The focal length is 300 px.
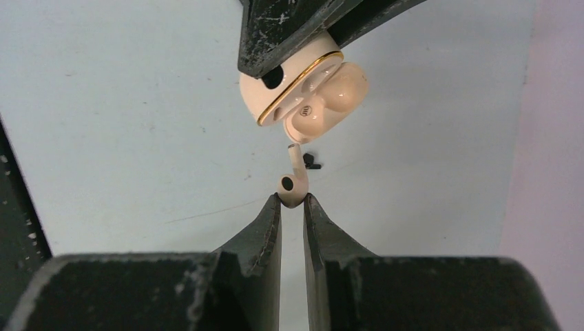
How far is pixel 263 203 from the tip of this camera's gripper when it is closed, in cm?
19.5

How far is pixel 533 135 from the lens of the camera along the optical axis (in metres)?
0.54

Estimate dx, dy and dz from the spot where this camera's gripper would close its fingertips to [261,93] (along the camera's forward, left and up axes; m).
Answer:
(-0.012, 0.015, 0.051)

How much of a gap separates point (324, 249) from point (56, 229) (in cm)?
27.8

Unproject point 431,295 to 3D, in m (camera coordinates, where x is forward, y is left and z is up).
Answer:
(0.031, -0.014, -0.014)

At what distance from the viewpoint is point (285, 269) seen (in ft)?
1.24

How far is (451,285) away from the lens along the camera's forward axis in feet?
0.10

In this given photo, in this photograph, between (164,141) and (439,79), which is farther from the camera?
(439,79)

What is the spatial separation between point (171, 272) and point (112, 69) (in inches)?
10.57

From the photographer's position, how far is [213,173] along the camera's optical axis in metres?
0.30

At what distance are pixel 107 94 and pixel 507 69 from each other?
1.884 feet

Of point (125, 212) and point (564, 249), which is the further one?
point (564, 249)

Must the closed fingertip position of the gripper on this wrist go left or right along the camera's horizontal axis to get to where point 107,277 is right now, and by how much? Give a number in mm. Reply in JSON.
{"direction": "left", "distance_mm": 20}

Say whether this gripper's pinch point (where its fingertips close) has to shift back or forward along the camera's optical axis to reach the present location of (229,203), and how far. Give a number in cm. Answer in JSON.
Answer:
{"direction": "forward", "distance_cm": 17.1}

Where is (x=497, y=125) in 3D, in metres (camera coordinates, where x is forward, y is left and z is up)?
(0.514, -0.356, 0.072)

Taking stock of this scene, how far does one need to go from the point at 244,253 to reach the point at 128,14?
0.825 feet

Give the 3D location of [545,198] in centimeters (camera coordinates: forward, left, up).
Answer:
(54.3, -46.5, -6.0)

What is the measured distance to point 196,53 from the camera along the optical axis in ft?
0.89

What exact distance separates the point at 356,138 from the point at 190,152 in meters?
0.20

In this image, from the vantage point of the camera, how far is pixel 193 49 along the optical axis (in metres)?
0.27

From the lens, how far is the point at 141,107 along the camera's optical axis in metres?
0.26

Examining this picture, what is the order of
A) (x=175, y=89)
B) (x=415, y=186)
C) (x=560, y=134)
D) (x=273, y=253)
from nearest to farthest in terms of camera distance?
(x=273, y=253) < (x=175, y=89) < (x=415, y=186) < (x=560, y=134)

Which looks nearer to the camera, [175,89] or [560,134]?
[175,89]

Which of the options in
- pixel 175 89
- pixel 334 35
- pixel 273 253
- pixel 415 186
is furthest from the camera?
pixel 415 186

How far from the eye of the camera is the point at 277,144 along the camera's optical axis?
13.00 inches

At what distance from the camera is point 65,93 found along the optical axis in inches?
9.21

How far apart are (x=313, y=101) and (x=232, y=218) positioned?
0.704ft
